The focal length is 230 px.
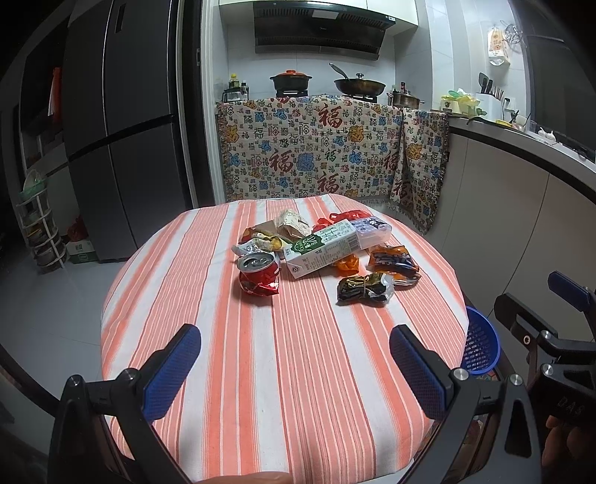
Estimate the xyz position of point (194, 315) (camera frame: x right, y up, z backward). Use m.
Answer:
(-0.145, -0.086, -0.300)

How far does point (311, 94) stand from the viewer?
133.4 centimetres

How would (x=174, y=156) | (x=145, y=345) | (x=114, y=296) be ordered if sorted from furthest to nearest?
1. (x=174, y=156)
2. (x=114, y=296)
3. (x=145, y=345)

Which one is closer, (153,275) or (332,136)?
(153,275)

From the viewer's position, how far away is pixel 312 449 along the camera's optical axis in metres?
0.159

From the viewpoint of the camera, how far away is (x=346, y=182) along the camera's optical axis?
3.791 feet

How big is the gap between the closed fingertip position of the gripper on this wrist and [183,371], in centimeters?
7.0

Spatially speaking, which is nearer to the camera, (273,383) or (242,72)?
(273,383)

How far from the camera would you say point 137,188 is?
96.1 cm

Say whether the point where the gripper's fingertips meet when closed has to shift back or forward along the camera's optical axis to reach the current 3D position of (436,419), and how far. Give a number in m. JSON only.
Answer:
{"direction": "back", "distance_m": 0.078}

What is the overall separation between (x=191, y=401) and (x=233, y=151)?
1.064m

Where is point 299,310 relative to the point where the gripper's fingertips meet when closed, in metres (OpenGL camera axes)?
(0.008, -0.041, -0.181)

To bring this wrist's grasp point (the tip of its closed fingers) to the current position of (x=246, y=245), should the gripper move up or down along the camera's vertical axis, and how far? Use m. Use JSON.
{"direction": "up", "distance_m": 0.054}

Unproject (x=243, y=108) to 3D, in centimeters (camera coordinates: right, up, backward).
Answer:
(-23.9, 69.3, -88.0)

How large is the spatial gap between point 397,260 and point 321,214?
26.2 cm

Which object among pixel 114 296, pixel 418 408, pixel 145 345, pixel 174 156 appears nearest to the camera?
pixel 418 408

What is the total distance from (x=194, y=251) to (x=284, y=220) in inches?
7.66

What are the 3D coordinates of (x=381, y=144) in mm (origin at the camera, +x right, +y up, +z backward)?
(466, 597, -1041)

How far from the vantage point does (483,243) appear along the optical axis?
0.663 meters

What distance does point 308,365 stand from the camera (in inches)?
9.53

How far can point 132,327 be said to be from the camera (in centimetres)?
27.0

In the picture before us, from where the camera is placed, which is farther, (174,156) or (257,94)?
(257,94)

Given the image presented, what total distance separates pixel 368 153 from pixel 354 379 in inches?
44.67

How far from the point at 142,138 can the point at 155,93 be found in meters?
0.239

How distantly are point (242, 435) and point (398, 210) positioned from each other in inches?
50.50

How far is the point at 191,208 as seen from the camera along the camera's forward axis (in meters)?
1.073

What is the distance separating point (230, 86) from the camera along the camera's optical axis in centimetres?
112.1
